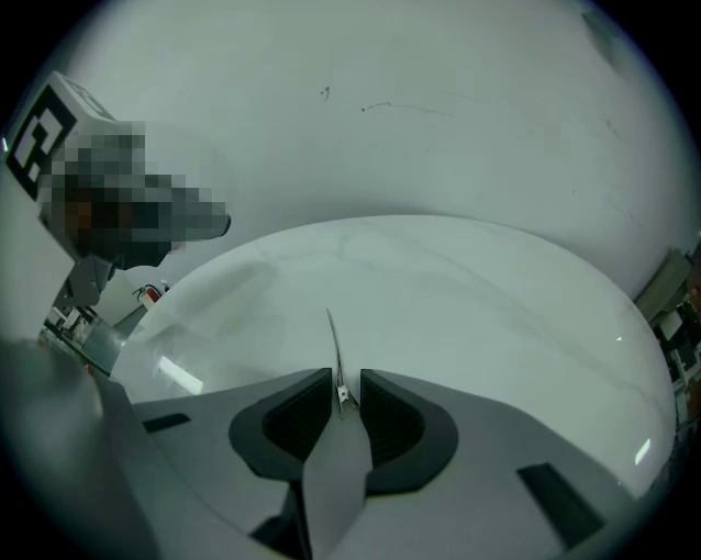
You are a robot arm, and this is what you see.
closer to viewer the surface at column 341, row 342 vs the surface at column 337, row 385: surface at column 337, row 385
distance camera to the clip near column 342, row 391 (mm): 109
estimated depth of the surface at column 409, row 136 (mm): 213
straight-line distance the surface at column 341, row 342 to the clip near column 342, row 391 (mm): 39
